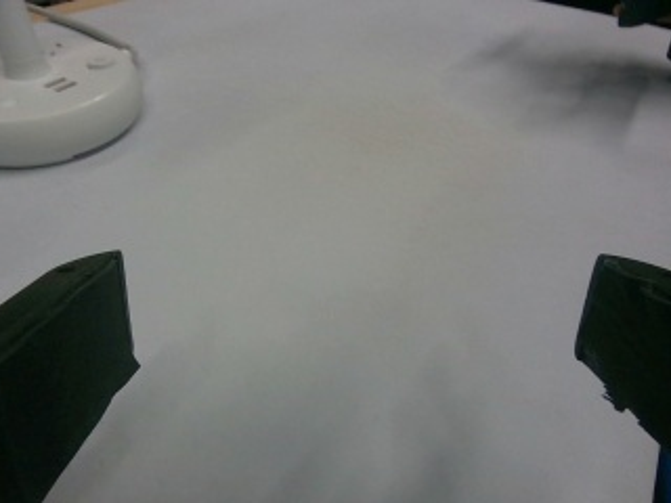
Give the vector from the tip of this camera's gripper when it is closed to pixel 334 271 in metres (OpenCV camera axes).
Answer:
(-0.004, 0.001, 0.087)

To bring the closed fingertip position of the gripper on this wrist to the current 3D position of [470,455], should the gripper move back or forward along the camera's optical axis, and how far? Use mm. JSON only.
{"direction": "forward", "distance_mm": 35}

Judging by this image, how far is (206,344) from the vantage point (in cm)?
16.8

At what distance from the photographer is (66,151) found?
0.235 m

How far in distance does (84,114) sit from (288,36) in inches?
8.83

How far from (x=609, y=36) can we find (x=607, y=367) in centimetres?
49.0

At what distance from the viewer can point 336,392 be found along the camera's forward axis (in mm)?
160

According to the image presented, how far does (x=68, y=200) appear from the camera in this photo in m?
0.219

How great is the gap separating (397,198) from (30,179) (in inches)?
7.59

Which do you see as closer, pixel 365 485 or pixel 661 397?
pixel 661 397

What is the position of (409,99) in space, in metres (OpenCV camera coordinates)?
(0.053, -0.109, 0.329)

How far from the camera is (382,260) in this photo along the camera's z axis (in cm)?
20.9

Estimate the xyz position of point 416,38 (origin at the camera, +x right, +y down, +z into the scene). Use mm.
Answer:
(73, -195, 420)

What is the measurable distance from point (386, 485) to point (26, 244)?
7.09 inches

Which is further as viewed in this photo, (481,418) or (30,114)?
(30,114)

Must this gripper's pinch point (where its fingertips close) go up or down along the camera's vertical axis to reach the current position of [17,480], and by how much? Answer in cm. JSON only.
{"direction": "down", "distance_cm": 2.3}

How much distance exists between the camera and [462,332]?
0.604 ft

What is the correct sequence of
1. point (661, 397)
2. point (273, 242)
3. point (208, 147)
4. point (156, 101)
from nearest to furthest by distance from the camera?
point (661, 397)
point (273, 242)
point (208, 147)
point (156, 101)

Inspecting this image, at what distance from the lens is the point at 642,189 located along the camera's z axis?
0.269 meters

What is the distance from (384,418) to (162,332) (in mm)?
88

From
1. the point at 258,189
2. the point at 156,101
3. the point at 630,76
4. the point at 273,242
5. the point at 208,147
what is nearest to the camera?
the point at 273,242

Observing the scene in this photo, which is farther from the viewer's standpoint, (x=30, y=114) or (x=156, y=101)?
(x=156, y=101)

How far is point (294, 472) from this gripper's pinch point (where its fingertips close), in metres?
0.067

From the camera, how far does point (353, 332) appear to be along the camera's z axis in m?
0.179

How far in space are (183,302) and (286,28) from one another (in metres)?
0.326

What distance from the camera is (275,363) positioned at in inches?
6.52

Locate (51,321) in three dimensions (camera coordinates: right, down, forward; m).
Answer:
(-0.042, 0.010, 0.064)
